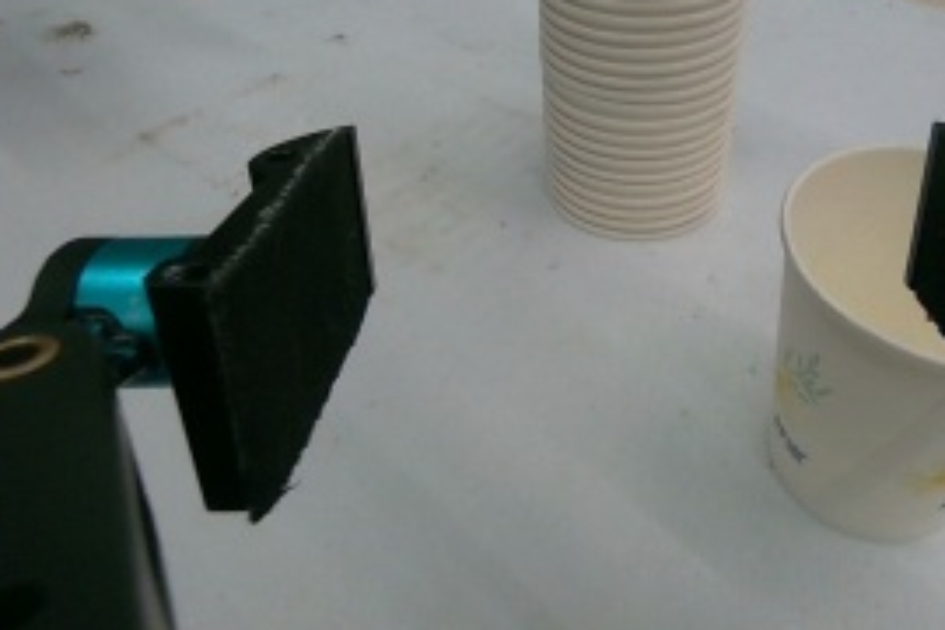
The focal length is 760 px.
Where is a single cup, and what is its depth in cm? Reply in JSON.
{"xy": [869, 372], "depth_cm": 15.3}
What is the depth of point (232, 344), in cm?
6.9
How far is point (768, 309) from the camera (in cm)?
25.7
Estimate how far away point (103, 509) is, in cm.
5.0
